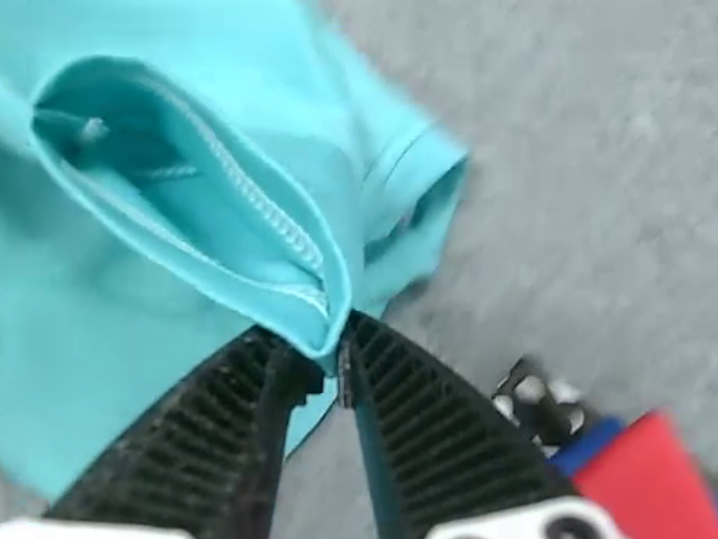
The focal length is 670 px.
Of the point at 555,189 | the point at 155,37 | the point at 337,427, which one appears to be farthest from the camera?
the point at 555,189

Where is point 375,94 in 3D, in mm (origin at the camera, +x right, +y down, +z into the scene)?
(7, -71, 270)

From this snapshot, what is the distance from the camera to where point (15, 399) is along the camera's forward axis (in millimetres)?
244

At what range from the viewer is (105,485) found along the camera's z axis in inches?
3.49

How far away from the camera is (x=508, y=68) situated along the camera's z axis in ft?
1.015

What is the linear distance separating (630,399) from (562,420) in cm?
5.2

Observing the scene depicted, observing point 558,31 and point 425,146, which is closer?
point 425,146

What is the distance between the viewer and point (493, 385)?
0.987 feet

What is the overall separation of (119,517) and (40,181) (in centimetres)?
18.4

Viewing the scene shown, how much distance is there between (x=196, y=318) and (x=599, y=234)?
19.2 centimetres

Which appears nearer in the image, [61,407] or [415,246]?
[61,407]

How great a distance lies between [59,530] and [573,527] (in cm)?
5.9

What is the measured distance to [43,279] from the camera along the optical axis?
0.814 ft

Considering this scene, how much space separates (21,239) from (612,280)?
257 millimetres

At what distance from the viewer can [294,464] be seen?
0.273 meters

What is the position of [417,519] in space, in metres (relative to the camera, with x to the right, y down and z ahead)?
(0.007, 0.031, 0.085)

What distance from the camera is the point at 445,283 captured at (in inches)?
11.64

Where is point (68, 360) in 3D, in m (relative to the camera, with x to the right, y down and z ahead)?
(-0.106, 0.033, 0.249)

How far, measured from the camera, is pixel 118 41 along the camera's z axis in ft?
0.769

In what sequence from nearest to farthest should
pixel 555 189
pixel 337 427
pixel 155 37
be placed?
pixel 155 37, pixel 337 427, pixel 555 189

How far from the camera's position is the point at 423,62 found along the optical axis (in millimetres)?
296

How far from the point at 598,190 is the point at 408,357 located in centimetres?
23.7

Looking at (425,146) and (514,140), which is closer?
(425,146)
